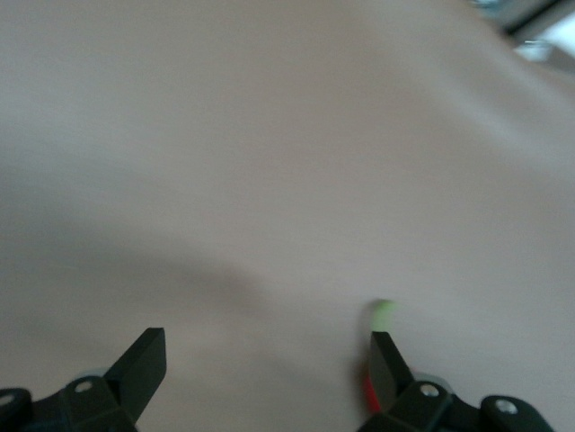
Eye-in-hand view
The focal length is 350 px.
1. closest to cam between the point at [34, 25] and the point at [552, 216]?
point at [34, 25]
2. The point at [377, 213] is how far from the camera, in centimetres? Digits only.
26.6
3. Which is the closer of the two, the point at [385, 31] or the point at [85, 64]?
point at [85, 64]
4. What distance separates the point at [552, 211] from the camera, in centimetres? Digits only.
29.5
